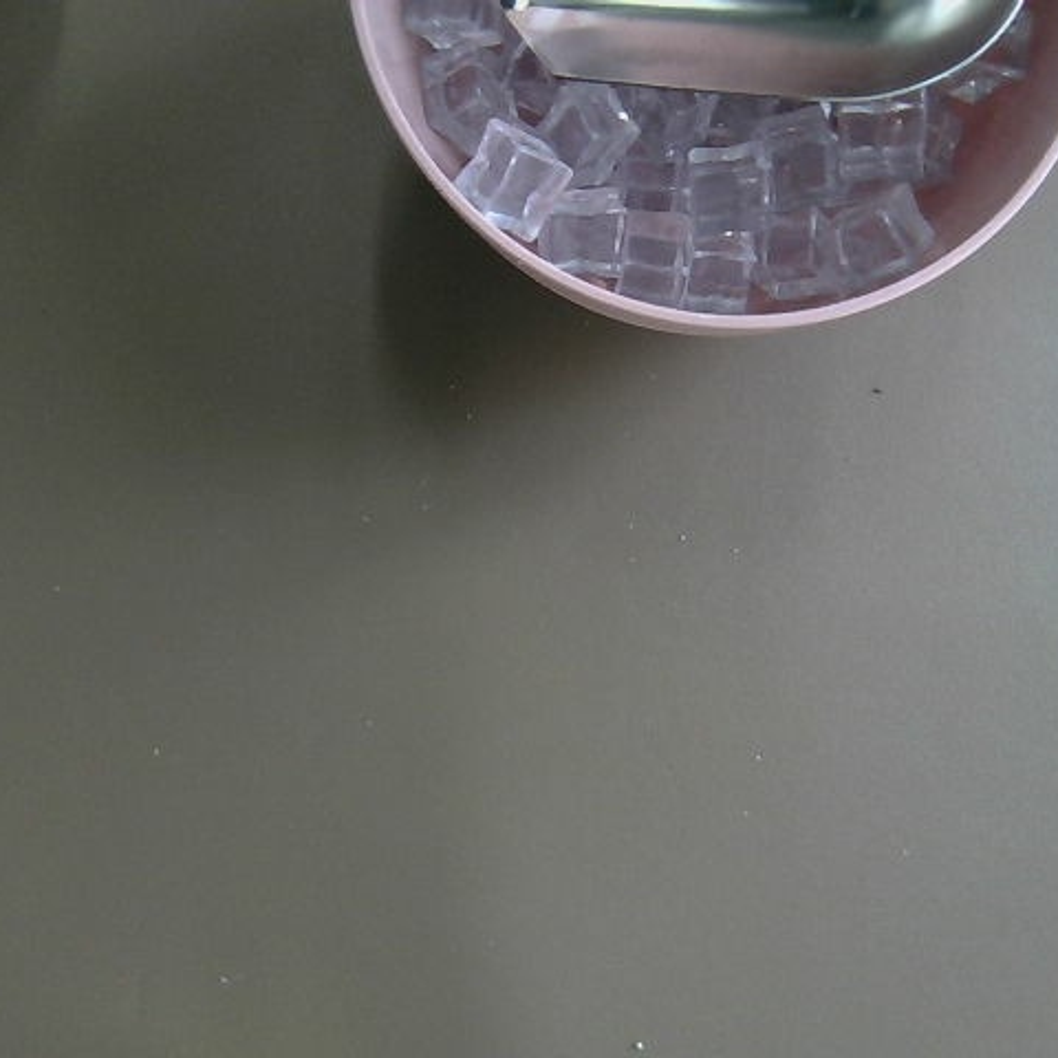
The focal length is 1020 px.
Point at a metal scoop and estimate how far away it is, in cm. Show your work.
Pixel: (801, 49)
Edges: (534, 49), (986, 49)
Size in the image = 986 − 534 = 452 px
Actual size ≈ 12.2 cm
Depth = focal length × actual size / size in the image = 1020 × 12.2 / 452 = 27.5 cm
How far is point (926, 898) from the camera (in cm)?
34.2
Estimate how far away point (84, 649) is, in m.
0.34
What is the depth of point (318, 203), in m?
0.35
